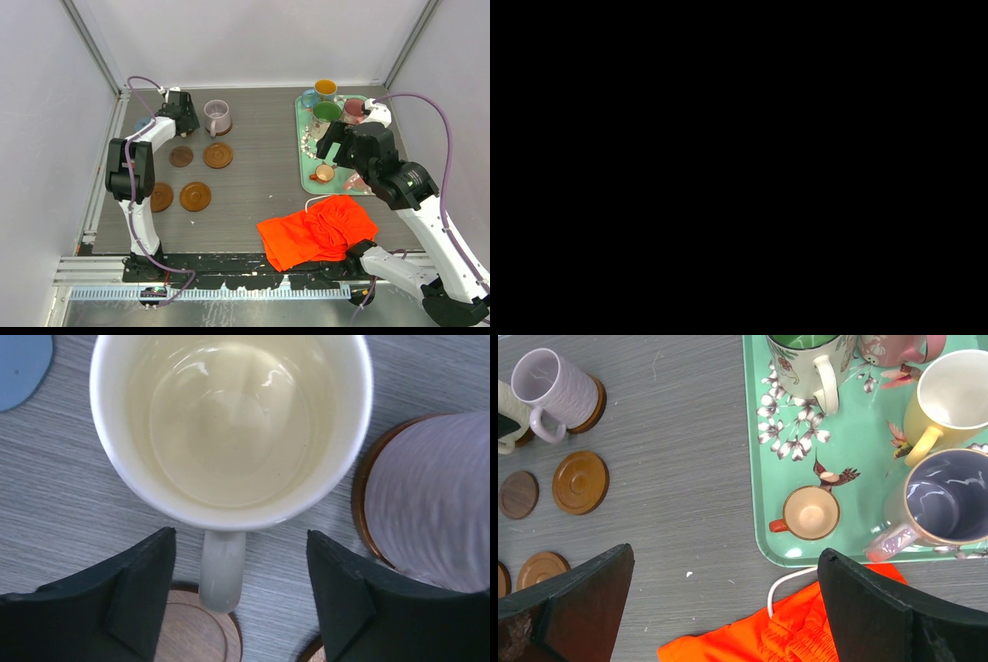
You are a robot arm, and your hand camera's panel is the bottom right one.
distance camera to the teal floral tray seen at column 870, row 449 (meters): 0.412
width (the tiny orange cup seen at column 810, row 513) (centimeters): 6.4
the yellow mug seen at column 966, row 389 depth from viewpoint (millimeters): 333
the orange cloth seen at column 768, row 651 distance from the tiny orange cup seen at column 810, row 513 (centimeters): 16.9
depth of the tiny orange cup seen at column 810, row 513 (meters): 0.372
